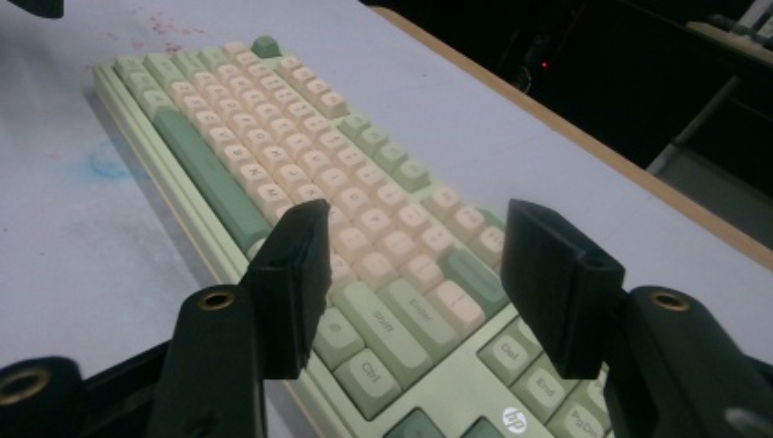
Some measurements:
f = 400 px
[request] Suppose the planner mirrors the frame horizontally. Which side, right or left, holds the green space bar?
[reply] right
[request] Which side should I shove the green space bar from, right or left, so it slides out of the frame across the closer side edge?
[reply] right
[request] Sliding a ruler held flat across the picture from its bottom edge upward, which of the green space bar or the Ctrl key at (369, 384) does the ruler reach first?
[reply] the Ctrl key
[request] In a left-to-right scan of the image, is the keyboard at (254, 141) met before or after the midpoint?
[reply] before
